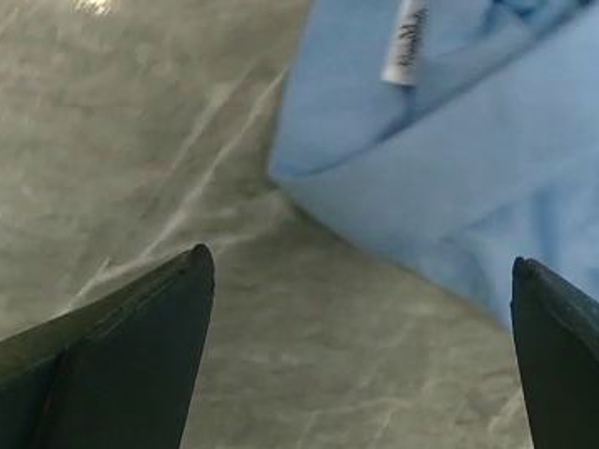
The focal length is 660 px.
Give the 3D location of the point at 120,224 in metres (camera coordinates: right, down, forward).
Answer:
(-0.058, 0.000, 0.225)

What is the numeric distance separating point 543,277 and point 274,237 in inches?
5.18

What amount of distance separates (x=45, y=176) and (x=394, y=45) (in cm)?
12.2

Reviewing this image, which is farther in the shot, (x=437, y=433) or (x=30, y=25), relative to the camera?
(x=437, y=433)

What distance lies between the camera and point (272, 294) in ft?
0.81

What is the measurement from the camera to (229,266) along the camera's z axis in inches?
9.44

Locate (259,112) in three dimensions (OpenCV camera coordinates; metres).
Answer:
(-0.013, -0.039, 0.230)

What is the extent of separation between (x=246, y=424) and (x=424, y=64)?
150mm

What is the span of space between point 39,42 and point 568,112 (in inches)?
6.34

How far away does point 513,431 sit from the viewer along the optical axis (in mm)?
301

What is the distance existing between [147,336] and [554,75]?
13.6 centimetres

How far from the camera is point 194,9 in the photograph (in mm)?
216

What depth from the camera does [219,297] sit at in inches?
9.51

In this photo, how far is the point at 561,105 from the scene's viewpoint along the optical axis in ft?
0.61

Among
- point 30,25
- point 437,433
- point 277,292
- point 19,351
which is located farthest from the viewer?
point 437,433

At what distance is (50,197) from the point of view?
21.7 centimetres

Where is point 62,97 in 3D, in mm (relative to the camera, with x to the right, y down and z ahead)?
(-73, -39, 211)

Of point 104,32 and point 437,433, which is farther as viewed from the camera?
point 437,433

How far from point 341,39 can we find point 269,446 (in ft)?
0.52

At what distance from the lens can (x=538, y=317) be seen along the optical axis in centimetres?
12.1

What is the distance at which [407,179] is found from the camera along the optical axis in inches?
7.78

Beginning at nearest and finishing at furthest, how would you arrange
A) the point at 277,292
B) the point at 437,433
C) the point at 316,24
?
the point at 316,24, the point at 277,292, the point at 437,433
